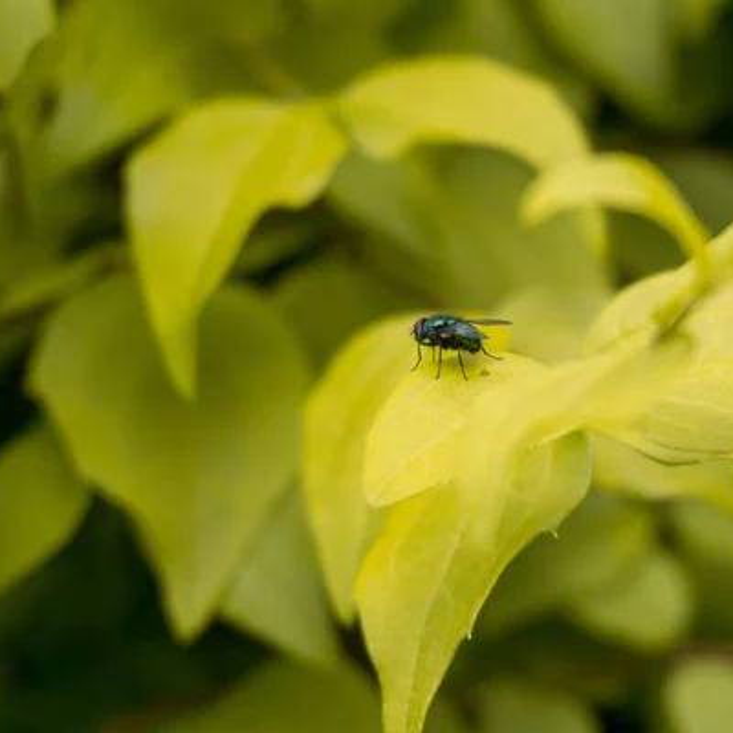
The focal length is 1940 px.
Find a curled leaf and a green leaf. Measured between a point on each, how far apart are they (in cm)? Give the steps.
Curled leaf: at (215, 204), depth ≈ 20.9 cm
Green leaf: at (178, 438), depth ≈ 22.0 cm
Difference across the image ≈ 2.6 cm
Depth difference = 22.0 - 20.9 = 1.1 cm
Total distance = √(difference across the image² + depth difference²) = √(2.6² + 1.1²) = 2.8 cm
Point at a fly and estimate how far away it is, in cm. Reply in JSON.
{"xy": [451, 338], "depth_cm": 19.1}
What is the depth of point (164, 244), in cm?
20.8
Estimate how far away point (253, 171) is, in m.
0.210
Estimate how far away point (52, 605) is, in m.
0.245
